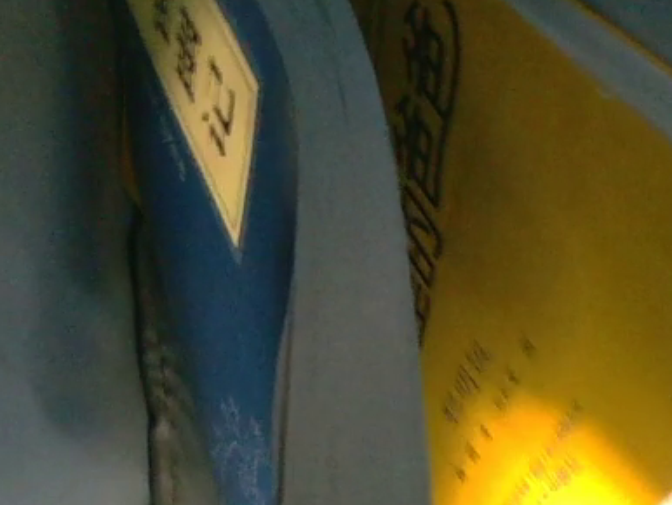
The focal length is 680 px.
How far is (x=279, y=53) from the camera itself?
91 millimetres

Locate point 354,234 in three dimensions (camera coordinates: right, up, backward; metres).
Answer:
(0.002, 0.002, -0.078)

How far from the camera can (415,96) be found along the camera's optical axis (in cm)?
11.4

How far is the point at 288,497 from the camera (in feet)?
0.192

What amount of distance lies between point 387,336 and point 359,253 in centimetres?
1.1

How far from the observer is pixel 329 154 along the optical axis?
0.083m

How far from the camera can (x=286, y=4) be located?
0.094 m

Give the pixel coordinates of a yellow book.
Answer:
(544,281)

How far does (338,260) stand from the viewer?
75 millimetres

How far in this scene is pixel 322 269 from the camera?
0.244 feet

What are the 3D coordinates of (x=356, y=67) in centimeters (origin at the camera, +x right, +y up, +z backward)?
(0.3, 2.4, -9.0)

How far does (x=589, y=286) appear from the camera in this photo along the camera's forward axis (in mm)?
89

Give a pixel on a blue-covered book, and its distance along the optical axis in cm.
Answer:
(343,368), 6.8 cm
